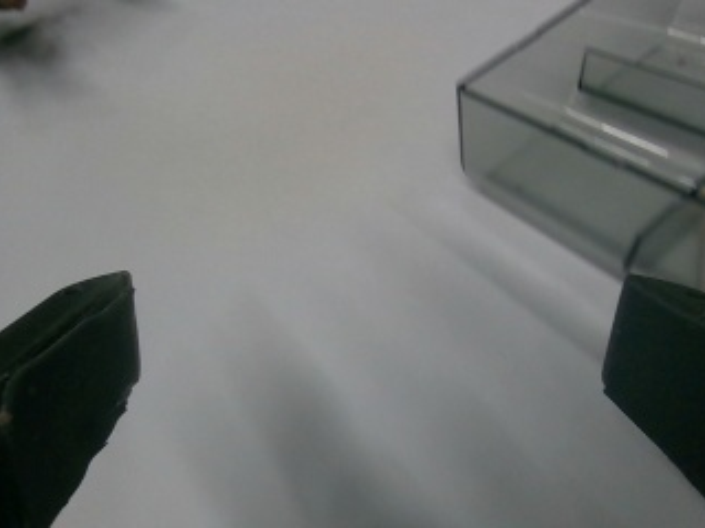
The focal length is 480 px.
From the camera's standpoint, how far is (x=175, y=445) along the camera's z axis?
14.6 centimetres

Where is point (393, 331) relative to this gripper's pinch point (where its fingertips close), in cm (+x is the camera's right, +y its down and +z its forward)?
(1.2, 1.5, 4.2)

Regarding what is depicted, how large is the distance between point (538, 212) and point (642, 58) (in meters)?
0.100

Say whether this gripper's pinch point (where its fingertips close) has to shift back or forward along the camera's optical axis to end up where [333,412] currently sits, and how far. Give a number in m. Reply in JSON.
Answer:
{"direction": "forward", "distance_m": 0.030}

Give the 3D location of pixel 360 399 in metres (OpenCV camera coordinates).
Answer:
(0.002, 0.041, 0.144)

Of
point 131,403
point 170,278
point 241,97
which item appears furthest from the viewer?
point 241,97

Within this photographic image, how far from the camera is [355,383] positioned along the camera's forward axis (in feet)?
0.483

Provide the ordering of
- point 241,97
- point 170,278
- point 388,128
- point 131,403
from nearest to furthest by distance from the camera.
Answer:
point 131,403
point 170,278
point 388,128
point 241,97

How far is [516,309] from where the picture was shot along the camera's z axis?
0.152 meters

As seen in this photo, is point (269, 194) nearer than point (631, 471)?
No

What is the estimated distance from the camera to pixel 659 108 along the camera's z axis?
172mm

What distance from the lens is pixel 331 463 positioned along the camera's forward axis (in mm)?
135

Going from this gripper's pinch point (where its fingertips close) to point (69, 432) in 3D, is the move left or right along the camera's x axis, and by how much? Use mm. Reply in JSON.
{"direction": "left", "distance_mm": 41}

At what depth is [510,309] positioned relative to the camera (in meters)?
0.152

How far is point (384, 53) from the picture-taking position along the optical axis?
0.246 metres

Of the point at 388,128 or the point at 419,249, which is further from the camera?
the point at 388,128

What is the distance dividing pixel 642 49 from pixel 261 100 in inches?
6.69

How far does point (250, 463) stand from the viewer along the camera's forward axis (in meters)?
0.139

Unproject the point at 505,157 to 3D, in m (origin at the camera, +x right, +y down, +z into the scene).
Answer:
(0.047, -0.033, 0.150)

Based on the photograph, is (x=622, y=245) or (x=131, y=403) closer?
(x=622, y=245)

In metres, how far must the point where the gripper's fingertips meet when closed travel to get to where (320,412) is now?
0.051

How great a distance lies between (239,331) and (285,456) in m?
0.047

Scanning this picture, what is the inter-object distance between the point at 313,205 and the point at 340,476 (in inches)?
4.09

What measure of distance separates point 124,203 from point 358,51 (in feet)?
0.467

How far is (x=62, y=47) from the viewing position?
338 mm

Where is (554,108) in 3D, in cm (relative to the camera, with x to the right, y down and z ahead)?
(7.5, -5.8, 18.4)

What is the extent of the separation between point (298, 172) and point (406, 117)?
0.177 ft
